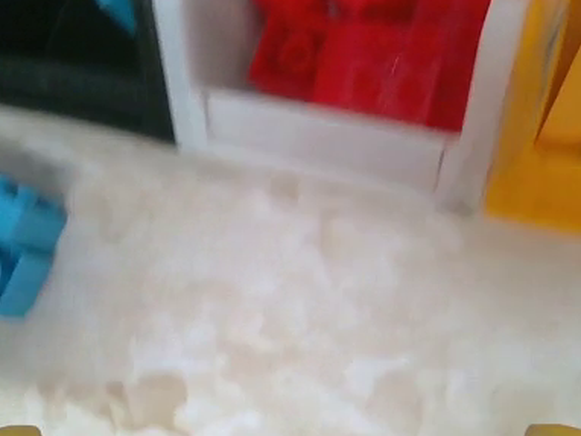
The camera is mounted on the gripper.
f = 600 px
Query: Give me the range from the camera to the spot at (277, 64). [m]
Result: Approx. 0.247 m
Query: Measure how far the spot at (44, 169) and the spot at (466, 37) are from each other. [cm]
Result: Approx. 20.7 cm
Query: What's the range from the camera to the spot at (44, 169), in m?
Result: Approx. 0.299 m
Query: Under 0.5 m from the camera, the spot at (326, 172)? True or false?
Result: True
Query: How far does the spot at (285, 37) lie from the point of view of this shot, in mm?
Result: Approx. 247 mm
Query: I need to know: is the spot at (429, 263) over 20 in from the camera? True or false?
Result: False
